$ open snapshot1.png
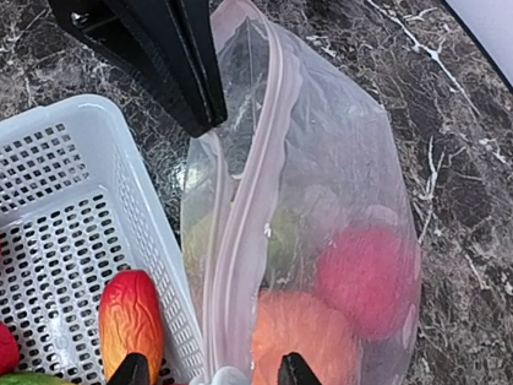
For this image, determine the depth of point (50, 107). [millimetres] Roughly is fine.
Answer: 313 millimeters
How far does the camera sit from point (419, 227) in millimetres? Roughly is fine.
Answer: 417 millimeters
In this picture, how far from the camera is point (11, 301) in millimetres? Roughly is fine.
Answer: 344 millimeters
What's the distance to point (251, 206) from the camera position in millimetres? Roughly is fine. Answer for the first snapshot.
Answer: 113 millimeters
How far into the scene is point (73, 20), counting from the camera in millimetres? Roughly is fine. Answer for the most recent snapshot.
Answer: 133 millimeters
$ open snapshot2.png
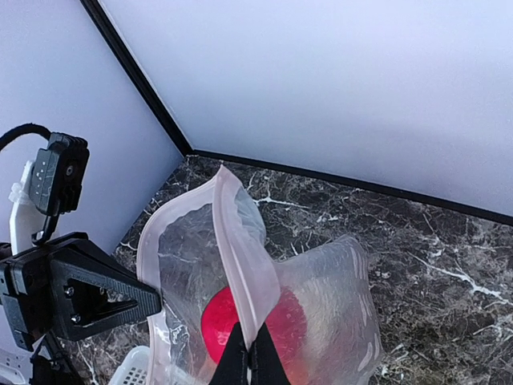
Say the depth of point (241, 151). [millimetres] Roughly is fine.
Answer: 760 millimeters
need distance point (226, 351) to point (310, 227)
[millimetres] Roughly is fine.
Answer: 486 millimeters
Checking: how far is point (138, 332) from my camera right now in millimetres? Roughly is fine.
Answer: 514 millimeters
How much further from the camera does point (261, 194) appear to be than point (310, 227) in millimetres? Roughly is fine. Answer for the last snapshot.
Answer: 103 millimeters
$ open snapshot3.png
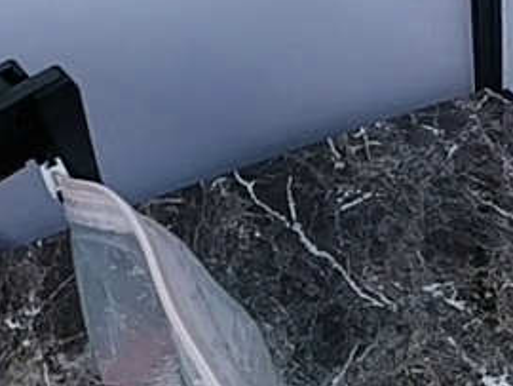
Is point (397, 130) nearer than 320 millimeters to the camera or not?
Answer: no
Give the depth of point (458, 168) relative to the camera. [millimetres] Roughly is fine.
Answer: 681 millimeters
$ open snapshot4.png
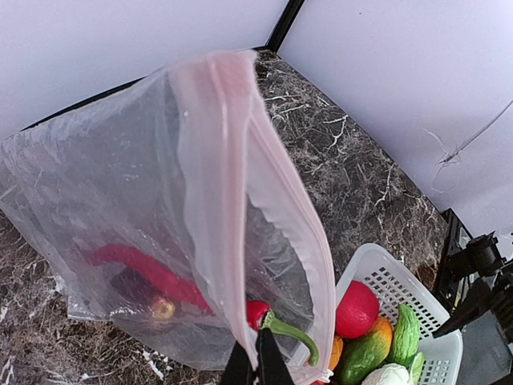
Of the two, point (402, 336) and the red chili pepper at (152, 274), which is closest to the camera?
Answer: the red chili pepper at (152, 274)
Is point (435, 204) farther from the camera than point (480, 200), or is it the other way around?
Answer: point (435, 204)
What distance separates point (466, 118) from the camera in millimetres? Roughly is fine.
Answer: 519 millimeters
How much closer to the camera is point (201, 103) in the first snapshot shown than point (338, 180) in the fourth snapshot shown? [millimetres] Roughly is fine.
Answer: 391 millimeters
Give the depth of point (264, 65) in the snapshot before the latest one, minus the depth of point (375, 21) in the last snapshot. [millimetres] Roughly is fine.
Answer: 215 millimeters
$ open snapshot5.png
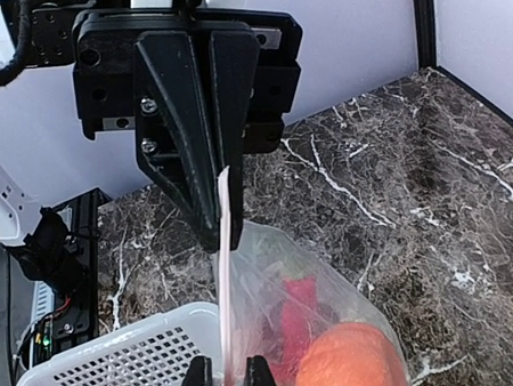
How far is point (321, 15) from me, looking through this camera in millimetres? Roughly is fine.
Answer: 626 millimeters
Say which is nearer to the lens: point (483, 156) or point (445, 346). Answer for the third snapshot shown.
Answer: point (445, 346)
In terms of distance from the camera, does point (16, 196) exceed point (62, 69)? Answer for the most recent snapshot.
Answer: no
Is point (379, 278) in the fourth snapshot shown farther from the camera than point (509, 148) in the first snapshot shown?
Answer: no
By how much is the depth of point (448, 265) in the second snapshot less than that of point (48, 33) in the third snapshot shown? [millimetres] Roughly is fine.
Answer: 296 millimeters
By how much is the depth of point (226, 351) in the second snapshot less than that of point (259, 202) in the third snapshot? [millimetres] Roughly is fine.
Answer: 634 millimeters
